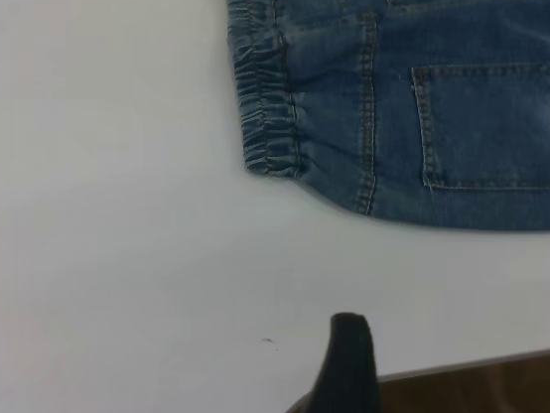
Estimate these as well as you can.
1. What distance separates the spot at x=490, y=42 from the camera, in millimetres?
485
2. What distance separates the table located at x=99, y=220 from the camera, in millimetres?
445
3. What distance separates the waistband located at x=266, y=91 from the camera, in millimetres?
463
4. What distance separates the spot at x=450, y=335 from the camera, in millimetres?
389
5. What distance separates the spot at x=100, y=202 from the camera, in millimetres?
453
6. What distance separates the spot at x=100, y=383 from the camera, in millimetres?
383
